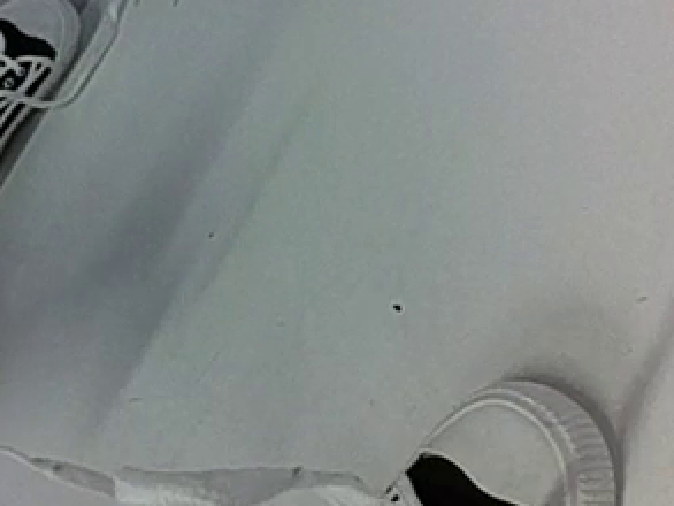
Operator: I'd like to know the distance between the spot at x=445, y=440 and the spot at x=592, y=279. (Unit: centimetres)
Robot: 10.4
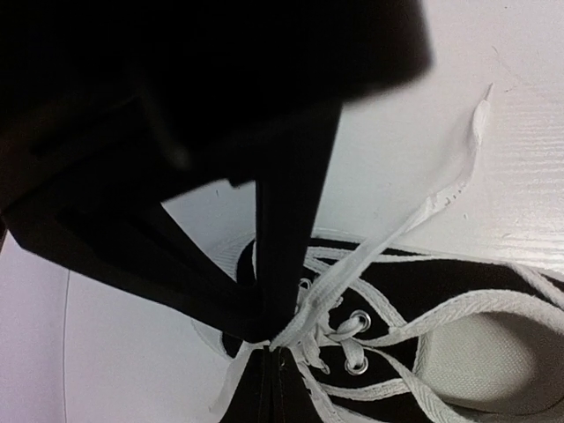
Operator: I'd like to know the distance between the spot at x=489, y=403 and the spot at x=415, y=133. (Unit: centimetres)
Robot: 15.8
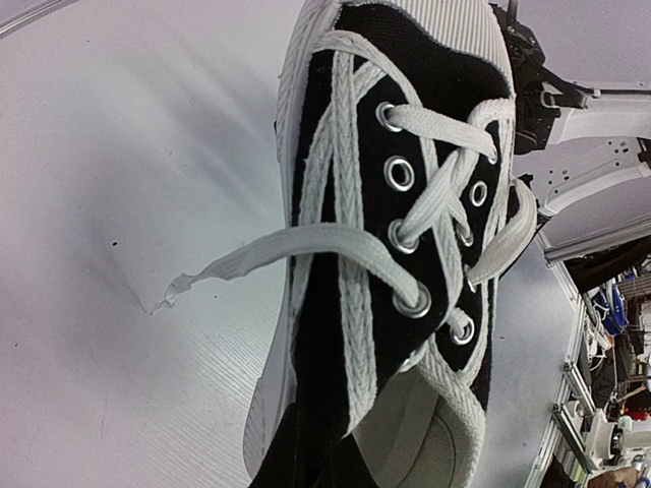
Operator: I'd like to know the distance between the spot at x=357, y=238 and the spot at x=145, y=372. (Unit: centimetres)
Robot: 32.5
